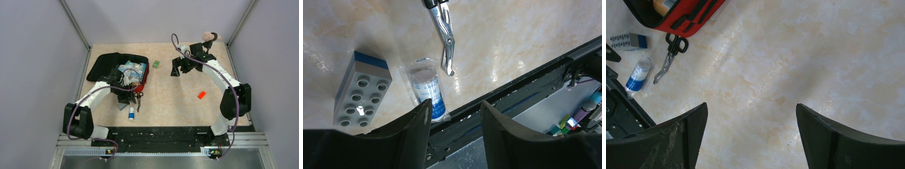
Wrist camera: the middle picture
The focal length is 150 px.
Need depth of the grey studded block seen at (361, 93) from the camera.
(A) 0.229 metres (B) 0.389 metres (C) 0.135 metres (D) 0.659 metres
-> (C) 0.135 metres
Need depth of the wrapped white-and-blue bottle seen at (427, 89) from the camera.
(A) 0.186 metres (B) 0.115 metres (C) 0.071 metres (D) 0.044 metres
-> (A) 0.186 metres
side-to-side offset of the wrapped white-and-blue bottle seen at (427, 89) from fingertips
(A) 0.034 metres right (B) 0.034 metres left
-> (B) 0.034 metres left
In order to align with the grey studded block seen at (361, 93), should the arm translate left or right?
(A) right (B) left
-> (B) left
